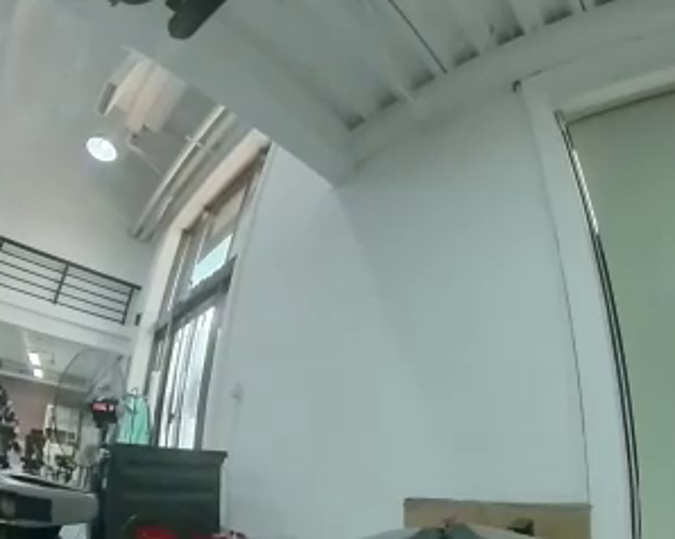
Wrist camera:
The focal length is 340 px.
Distance of the spot at (177, 415) relative to the spot at (624, 78)? Use cm. Digits only.

442

Looking from the camera, how much further away is the spot at (245, 214) than the spot at (506, 193)? Use cm. Digits only.

269

From where the camera sits, does the spot at (186, 433) lie nearer than the spot at (624, 78)? Reply YES or NO.

NO

Camera-to-spot at (177, 415) range? Use cm. Digits only.

348

